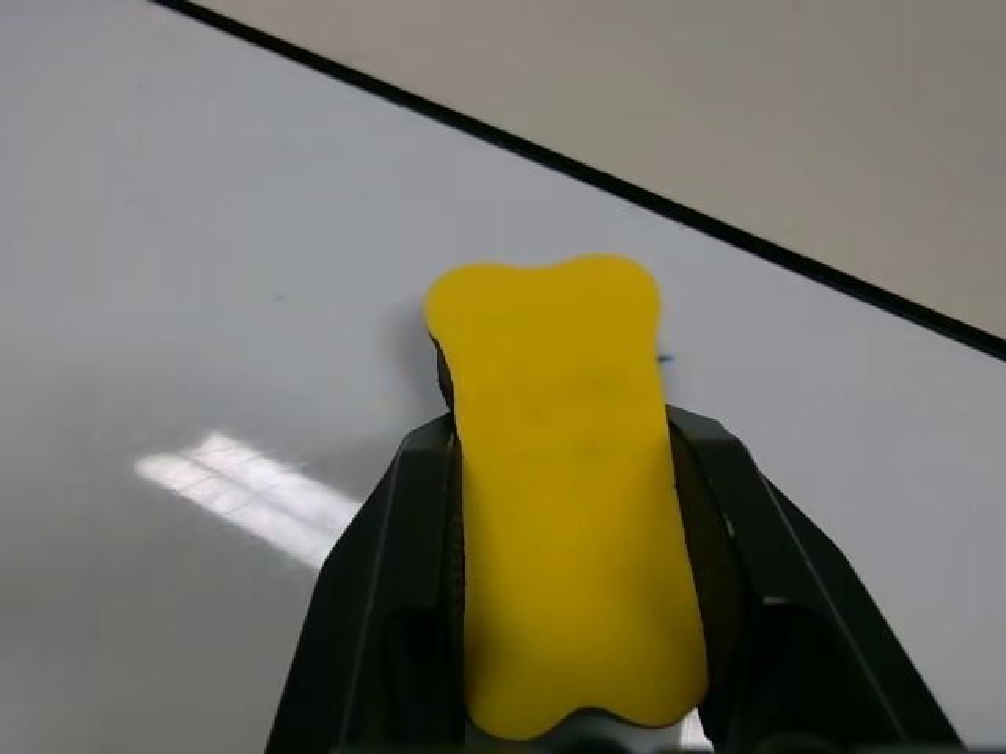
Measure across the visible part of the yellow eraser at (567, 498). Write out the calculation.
Physical span ≈ 6.1 cm
Endpoints: (542, 268), (590, 707)
Apparent span = √((590 - 542)² + (707 - 268)²) = 442 px
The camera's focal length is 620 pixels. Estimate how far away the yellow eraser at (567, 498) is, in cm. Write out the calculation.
Distance = focal length × physical span / apparent span = 620 × 6.1 / 442 = 8.6 cm
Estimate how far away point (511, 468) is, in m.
0.084
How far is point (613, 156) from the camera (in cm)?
13.3
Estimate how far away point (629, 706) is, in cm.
7.1
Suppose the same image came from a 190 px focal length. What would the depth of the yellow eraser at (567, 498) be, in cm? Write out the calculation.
Distance = focal length × physical span / apparent span = 190 × 6.1 / 442 = 2.6 cm
